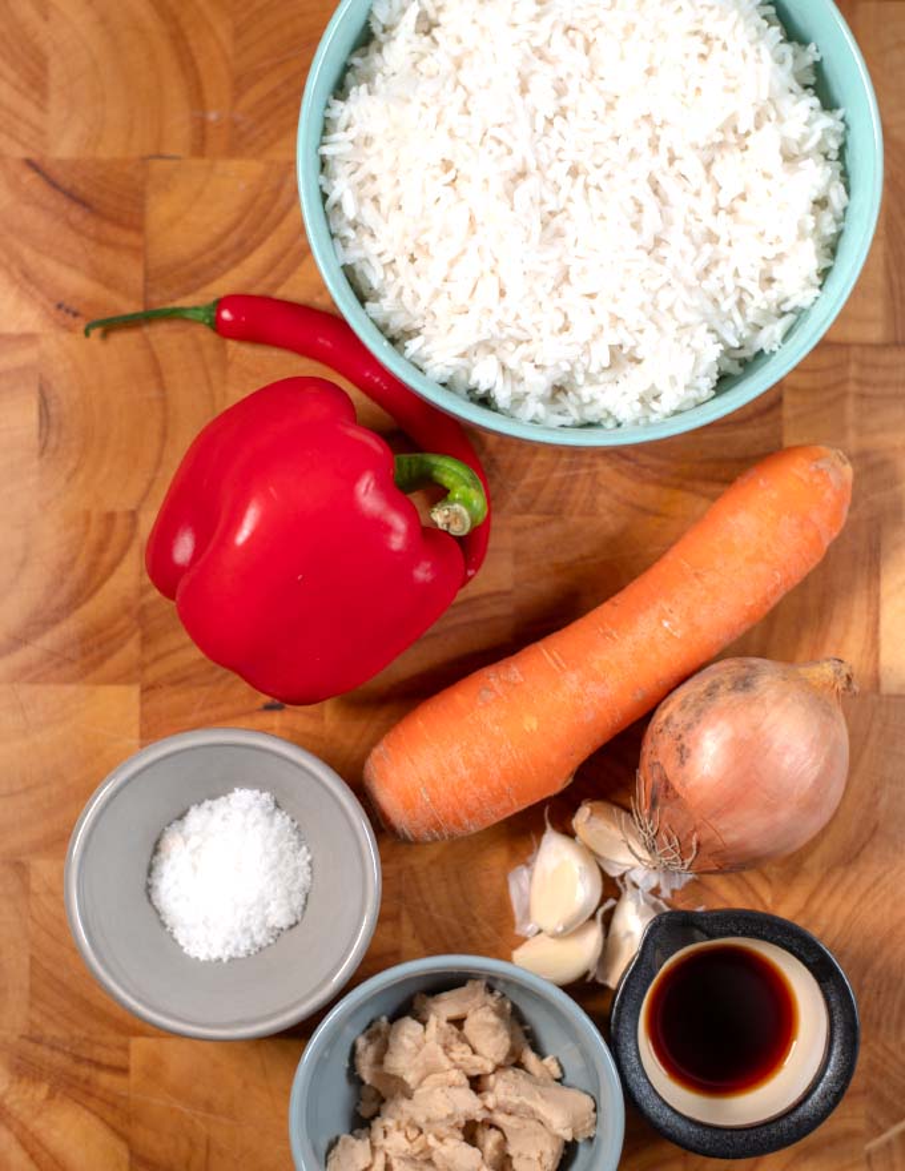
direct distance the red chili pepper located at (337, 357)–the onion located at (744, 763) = 18.0cm
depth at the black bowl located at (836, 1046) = 52.9cm
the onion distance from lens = 53.2cm
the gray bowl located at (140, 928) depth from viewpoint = 54.4cm
